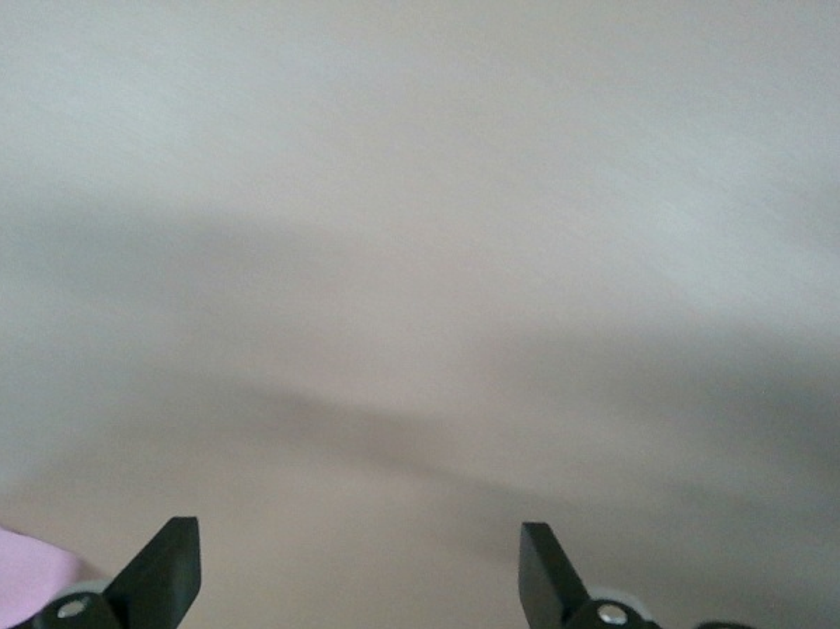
wrist image vertical delta from the tool axis to the pale pink block at (2,574) (cm; positive means up): -6.4
lateral gap from the gripper to the pale pink block at (2,574) (cm; use signs: + is left): 18.8
end effector approach offset of the pale pink block at (2,574) (cm): 10.3
